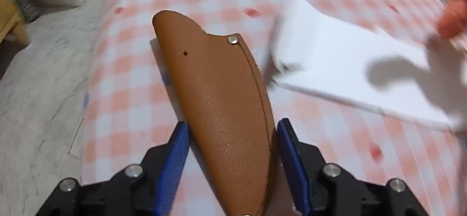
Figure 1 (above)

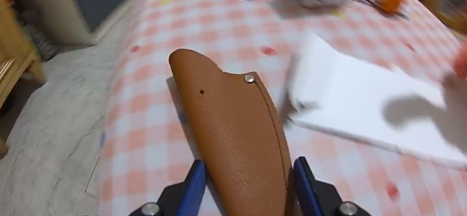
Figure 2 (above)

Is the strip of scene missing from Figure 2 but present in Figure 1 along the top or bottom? Bottom.
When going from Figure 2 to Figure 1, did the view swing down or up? Down.
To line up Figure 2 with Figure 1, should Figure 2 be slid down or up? Up.
